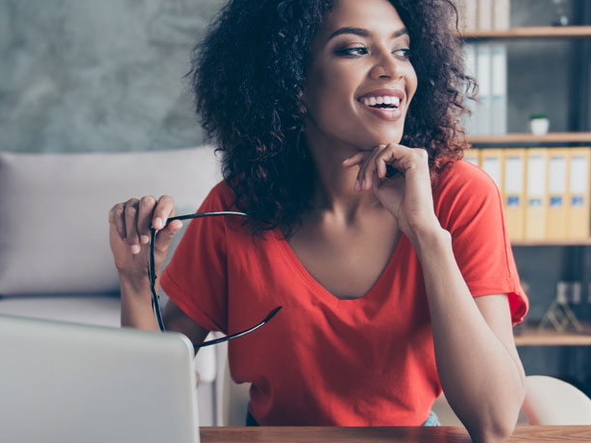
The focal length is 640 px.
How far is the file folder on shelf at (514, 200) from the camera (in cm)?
235.2
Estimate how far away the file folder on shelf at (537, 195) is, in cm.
235.5
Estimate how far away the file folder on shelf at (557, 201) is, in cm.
236.5
